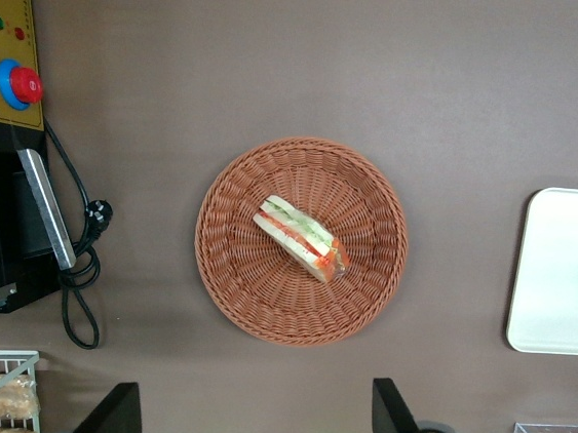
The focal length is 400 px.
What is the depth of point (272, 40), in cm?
55.5
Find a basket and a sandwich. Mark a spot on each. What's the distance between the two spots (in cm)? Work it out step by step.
Basket: pixel (271, 298), depth ≈ 60.3 cm
Sandwich: pixel (299, 233), depth ≈ 50.3 cm
Offset in the image plane ≈ 10.3 cm
Depth offset = 60.3 − 50.3 = 10.0 cm
Straight-line distance = √(offset in the image plane² + depth offset²) = √(10.3² + 10.0²) = 14.4 cm
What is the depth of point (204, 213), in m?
0.540
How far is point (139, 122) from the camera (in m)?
0.568
